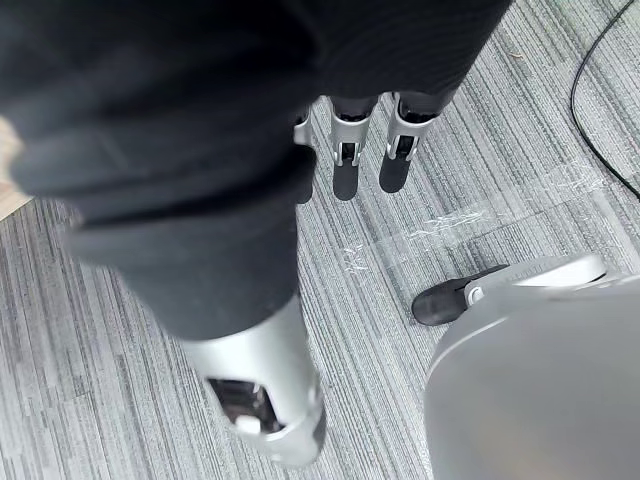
[INFO] depth to the spot at [266, 463] (centimetres): 66.5
[INFO] the spot at [507, 147] z distance from camera (centimetres): 51.7
[INFO] camera-to-spot at [301, 167] distance (centimetres): 6.2
